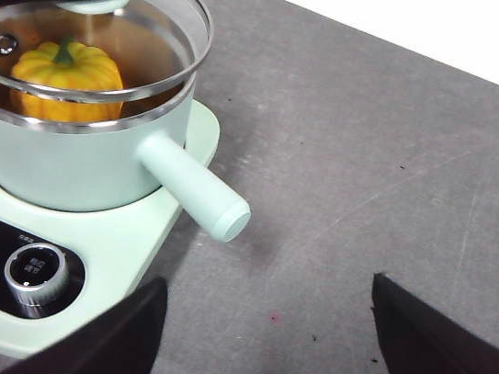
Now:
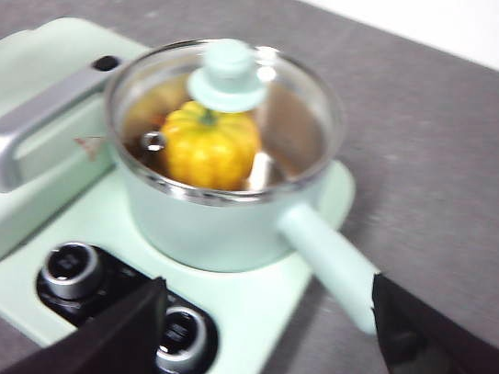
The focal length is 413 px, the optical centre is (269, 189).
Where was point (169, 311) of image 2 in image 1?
[24, 248]
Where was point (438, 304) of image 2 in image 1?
[299, 229]
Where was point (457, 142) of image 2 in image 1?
[319, 92]
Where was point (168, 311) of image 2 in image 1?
[23, 248]
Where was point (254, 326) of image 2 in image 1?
[119, 256]
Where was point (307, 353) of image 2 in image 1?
[180, 282]
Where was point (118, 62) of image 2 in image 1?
out of view
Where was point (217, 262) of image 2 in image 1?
[78, 200]
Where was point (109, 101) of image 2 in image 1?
out of view
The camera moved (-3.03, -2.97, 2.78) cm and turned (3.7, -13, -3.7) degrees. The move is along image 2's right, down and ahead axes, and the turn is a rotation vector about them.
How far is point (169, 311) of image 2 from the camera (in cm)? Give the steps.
In image 1: (24, 248)
Lens distortion: small
Without the rotation = (24, 248) rotated by (-3.7, 13, 3.7) degrees = (132, 257)
Shift in y = 257 - 311 = -54 px
Pixels from centre = 257 - 189 = 68 px
Depth = (focal length * move down - pixels from centre * move ahead) / shift = (413 * (-2.97) - 68 * 2.78) / (-54) = (-1226.61 - 189.04) / (-54) = -1415.65 / (-54) = 26.2 cm
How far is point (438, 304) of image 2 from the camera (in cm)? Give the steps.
In image 1: (299, 229)
Lens distortion: small
Without the rotation = (299, 229) rotated by (-3.7, 13, 3.7) degrees = (393, 264)
Shift in x = 393 - 438 = -45 px
Pixels from centre = 393 - 269 = 124 px
Depth = (focal length * move right - pixels from centre * move ahead) / shift = (413 * (-3.03) - 124 * 2.78) / (-45) = (-1251.39 - 344.72) / (-45) = -1596.11 / (-45) = 35.5 cm
